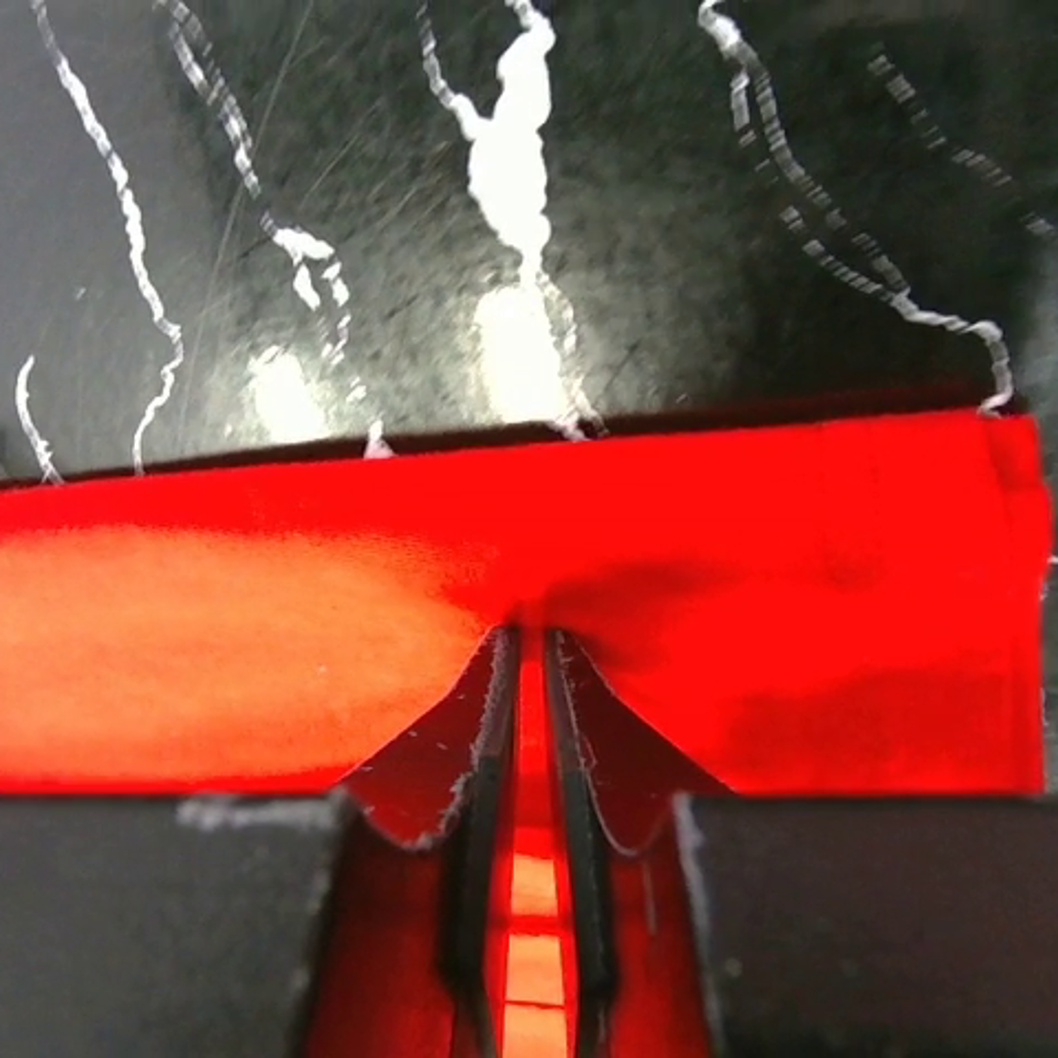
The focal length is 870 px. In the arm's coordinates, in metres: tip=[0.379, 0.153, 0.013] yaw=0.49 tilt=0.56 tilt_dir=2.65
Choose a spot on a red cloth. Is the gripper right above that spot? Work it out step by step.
Red cloth: at (807, 600)
Spot straight below the gripper: (529, 650)
Offset right in the image ≈ 0.044 m
Offset up in the image ≈ 0.017 m
Image right, in the arm's axes = (cos(yaw), sin(yaw)) = (cos(0.49), sin(0.49)) = (0.882, 0.471)
Image up, in the arm's axes = (-sin(yaw), cos(yaw)) = (-0.471, 0.882)
Move = offset right · image right + offset up · image up = 0.044 · (0.882, 0.471) + 0.017 · (-0.471, 0.882) = (0.031, 0.036) m
Target = tip + move = (0.379, 0.153) + (0.031, 0.036) = (0.410, 0.189) m
Length of the move = √(0.031² + 0.036²) = 0.048 m
Lined up (within 0.02 m)? 0.048 ≥ 0.02, so no
